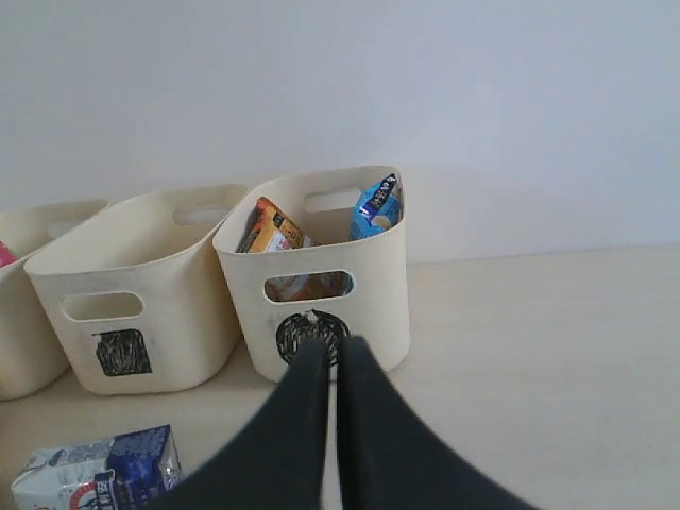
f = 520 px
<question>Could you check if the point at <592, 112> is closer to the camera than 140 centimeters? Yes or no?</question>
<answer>Yes</answer>
